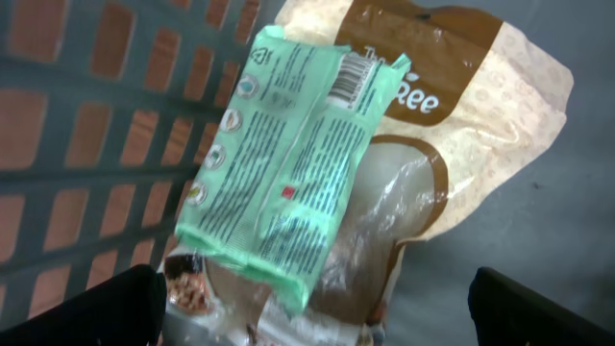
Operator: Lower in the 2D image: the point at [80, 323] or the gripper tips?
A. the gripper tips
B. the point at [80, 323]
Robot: B
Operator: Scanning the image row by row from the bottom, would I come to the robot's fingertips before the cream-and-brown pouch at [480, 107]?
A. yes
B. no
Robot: A
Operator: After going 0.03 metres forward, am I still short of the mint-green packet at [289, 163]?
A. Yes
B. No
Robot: A
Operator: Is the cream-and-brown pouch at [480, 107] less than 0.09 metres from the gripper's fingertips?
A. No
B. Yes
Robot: A
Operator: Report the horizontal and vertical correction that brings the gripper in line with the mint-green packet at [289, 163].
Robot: Left 0.007 metres, up 0.015 metres
